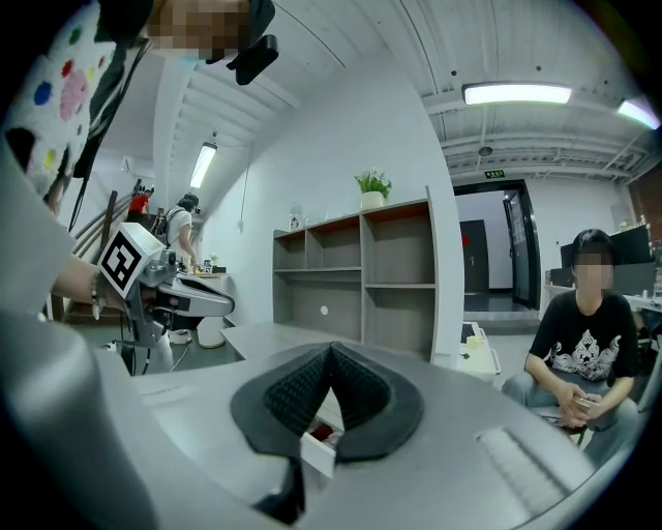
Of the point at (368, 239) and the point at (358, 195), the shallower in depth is the point at (368, 239).
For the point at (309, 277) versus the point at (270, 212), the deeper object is the point at (270, 212).
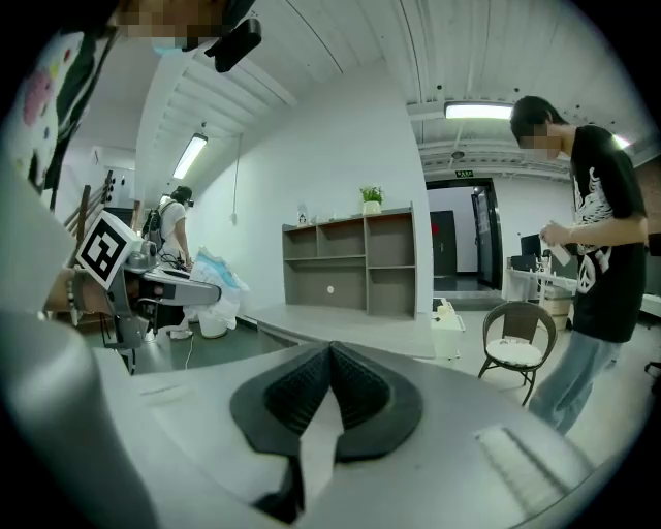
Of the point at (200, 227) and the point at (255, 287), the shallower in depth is the point at (255, 287).
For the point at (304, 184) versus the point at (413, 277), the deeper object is the point at (304, 184).
